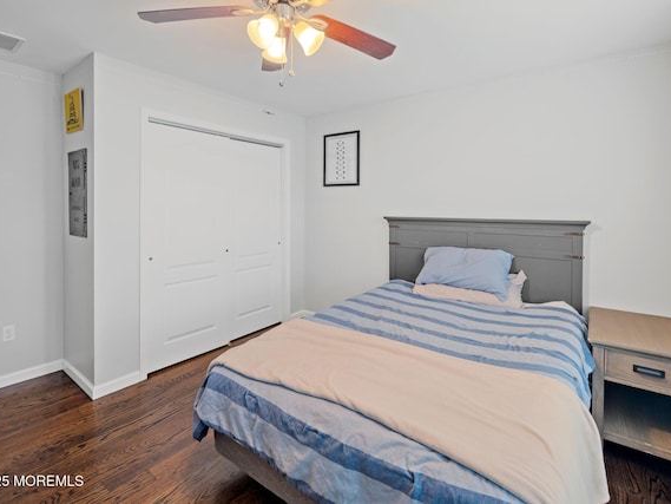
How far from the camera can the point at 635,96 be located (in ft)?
7.61

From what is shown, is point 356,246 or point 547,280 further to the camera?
point 356,246

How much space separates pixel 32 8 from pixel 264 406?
2.34 metres

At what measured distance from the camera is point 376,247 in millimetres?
3596

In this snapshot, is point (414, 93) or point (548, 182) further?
point (414, 93)

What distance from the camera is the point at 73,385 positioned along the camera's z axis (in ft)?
9.07

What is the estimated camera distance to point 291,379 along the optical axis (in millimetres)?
1443

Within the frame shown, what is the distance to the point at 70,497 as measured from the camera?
67.2 inches

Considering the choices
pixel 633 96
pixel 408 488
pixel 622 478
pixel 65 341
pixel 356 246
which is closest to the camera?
pixel 408 488

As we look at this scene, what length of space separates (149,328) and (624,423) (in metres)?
3.16

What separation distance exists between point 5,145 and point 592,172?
410 cm

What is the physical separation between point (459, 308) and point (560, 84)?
5.75 ft

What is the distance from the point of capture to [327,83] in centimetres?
297

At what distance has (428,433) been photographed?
1094 mm

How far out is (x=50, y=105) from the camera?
2.83m

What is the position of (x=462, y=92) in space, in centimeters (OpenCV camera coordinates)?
(104, -130, 299)

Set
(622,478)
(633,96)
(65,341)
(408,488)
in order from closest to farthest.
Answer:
(408,488) < (622,478) < (633,96) < (65,341)

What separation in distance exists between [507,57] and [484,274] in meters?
1.46

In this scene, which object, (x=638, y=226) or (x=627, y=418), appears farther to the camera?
(x=638, y=226)

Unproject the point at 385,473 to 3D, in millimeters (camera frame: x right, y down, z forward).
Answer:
(144, 642, 1064)

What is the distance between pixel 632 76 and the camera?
2.32 m

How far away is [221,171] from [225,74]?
84 cm

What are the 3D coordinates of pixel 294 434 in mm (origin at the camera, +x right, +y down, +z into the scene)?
(-144, 640, 1293)
